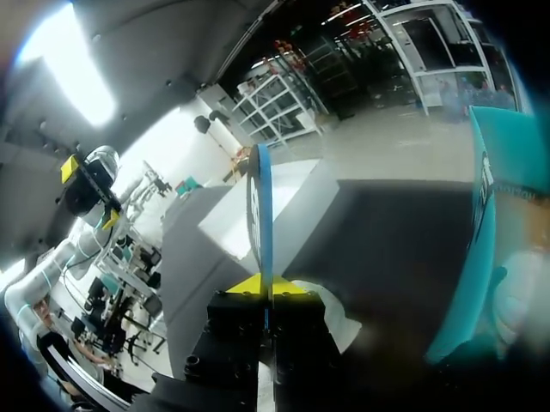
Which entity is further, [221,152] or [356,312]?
[221,152]

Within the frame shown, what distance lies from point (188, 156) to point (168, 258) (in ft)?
12.806

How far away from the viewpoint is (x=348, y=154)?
210.2 centimetres

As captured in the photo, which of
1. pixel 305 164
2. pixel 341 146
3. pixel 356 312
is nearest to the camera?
pixel 356 312

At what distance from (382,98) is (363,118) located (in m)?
0.917

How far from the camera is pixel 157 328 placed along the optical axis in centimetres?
137.4

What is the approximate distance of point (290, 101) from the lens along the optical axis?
3468mm

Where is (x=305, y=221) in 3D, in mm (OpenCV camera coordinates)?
(76, 29, 377)

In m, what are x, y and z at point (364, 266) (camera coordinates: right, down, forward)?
(0.153, 0.093, 0.251)

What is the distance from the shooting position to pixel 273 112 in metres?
3.977

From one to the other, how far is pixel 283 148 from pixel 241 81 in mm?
2941

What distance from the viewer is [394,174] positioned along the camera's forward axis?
4.476ft

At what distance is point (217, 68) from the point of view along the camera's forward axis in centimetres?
356.3

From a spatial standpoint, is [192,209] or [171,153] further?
[171,153]

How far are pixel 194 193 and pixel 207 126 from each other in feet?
9.660

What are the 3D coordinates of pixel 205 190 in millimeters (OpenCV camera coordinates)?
(-595, -162, 1633)

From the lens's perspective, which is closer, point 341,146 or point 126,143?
point 341,146

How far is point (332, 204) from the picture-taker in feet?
1.353

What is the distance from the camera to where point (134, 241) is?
321.6 centimetres

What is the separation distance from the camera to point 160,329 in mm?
1393

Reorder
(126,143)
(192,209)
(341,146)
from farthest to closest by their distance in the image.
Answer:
1. (126,143)
2. (341,146)
3. (192,209)

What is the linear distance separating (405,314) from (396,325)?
0.060 ft

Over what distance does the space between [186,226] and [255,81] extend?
397.8 cm
